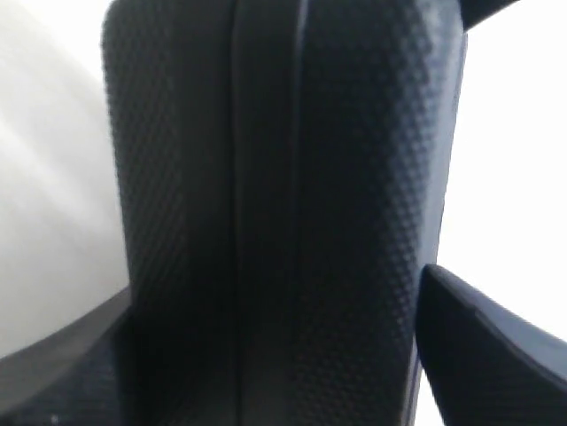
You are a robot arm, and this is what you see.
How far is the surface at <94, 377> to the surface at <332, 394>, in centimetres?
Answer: About 4.4 cm
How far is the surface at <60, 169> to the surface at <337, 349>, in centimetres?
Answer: About 17.8 cm
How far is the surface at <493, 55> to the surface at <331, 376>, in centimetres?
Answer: About 38.6 cm
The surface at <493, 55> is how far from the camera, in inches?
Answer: About 15.3 in
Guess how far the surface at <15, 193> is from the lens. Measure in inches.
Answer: About 7.4 in
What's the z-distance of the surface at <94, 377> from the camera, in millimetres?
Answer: About 71 mm
